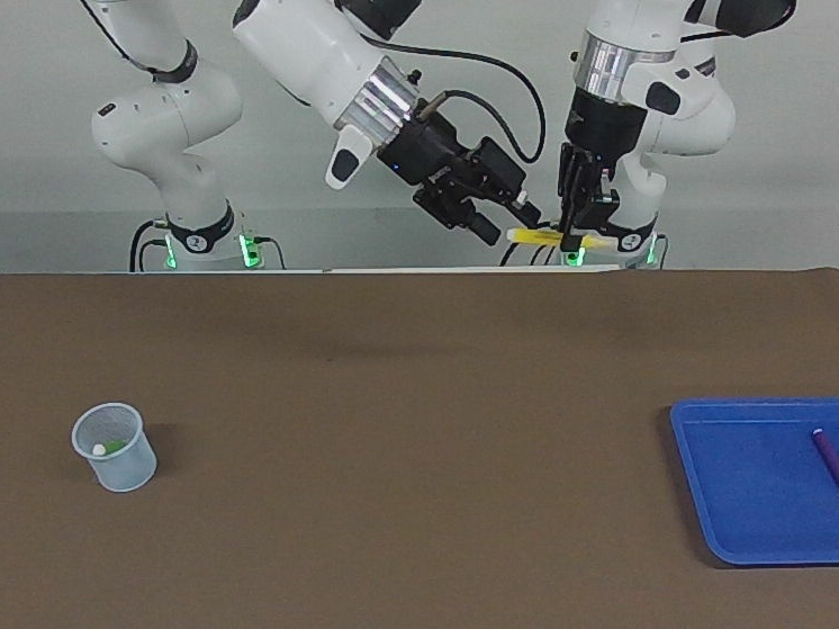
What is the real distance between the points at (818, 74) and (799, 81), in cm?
4.1
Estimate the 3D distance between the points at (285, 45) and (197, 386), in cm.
59.7
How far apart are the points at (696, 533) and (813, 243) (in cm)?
153.9
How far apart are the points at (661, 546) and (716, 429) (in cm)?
22.3
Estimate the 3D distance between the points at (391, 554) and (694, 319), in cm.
66.7
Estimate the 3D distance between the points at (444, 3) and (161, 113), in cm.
72.5
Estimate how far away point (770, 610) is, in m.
0.894
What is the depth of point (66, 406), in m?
1.058
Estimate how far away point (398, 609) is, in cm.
89.2
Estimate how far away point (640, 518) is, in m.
0.970
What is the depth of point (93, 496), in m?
0.972
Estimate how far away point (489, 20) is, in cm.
150.5
